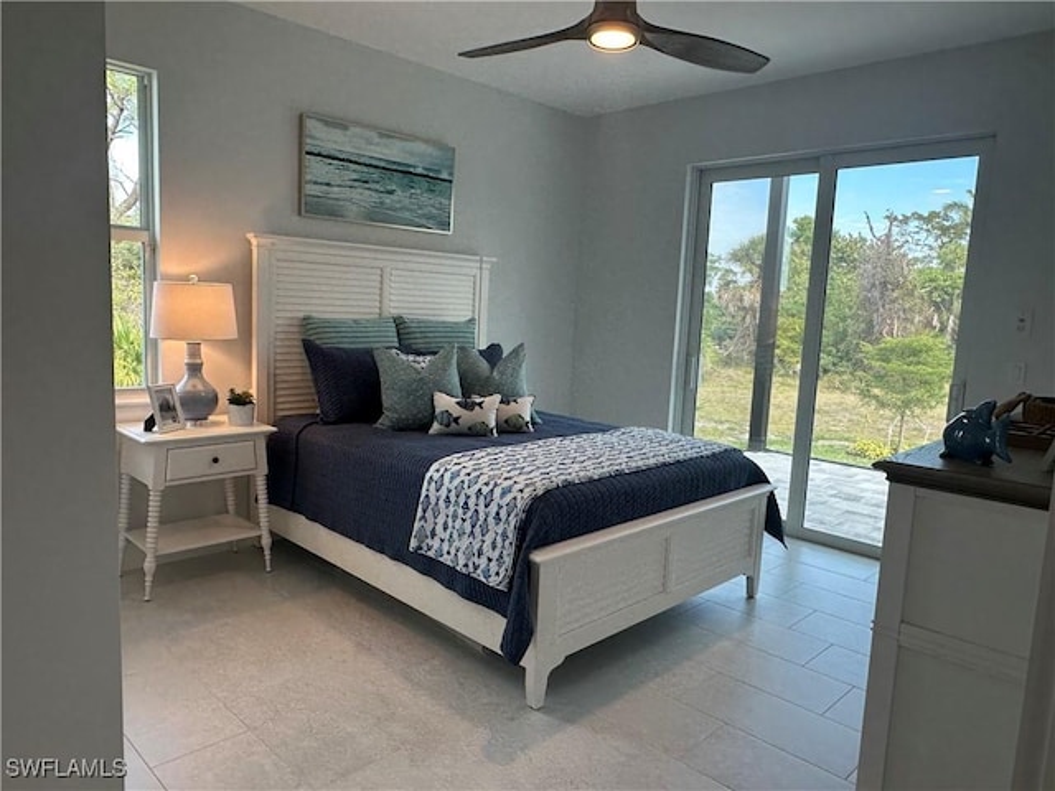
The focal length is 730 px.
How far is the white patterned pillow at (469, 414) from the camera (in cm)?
332.4
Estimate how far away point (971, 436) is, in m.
1.57
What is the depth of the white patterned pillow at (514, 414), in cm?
350.4
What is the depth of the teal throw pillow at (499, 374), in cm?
373.2
